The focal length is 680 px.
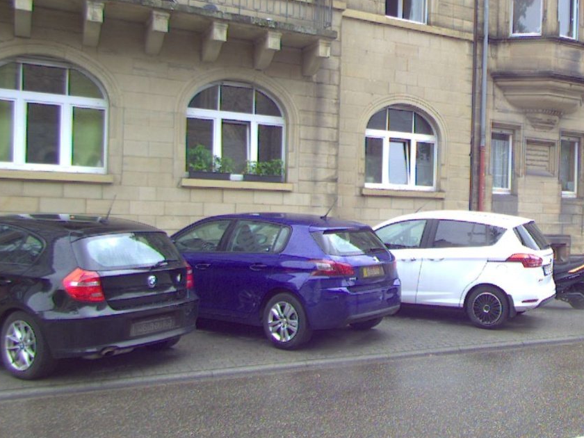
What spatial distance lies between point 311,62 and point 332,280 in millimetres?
7098

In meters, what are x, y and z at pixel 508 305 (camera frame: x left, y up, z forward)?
(-2.97, -1.16, 9.10)

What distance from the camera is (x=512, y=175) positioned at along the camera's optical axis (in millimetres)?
16741

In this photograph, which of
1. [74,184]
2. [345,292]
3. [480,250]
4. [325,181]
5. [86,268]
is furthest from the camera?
[325,181]

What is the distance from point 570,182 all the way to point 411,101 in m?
5.52

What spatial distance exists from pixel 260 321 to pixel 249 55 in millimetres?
7036

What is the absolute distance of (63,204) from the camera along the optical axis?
41.8 ft

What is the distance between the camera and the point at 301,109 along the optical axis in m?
14.2

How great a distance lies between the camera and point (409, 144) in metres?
15.8

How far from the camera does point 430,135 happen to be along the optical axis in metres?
16.0

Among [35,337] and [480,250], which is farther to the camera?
[480,250]

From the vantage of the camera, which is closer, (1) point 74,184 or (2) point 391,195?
(1) point 74,184

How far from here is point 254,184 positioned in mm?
13899

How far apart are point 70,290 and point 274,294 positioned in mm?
2265

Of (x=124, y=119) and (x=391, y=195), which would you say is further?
(x=391, y=195)

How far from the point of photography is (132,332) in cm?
685

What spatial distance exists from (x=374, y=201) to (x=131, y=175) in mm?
5130

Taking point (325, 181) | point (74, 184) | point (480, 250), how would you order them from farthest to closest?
point (325, 181), point (74, 184), point (480, 250)

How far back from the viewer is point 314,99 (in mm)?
14307

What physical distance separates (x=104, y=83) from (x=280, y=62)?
129 inches

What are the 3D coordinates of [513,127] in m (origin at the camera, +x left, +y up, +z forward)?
(-5.62, 2.26, 16.79)

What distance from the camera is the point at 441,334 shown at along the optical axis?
28.5 feet

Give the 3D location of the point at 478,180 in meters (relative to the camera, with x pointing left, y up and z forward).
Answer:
(-4.53, 0.91, 16.17)
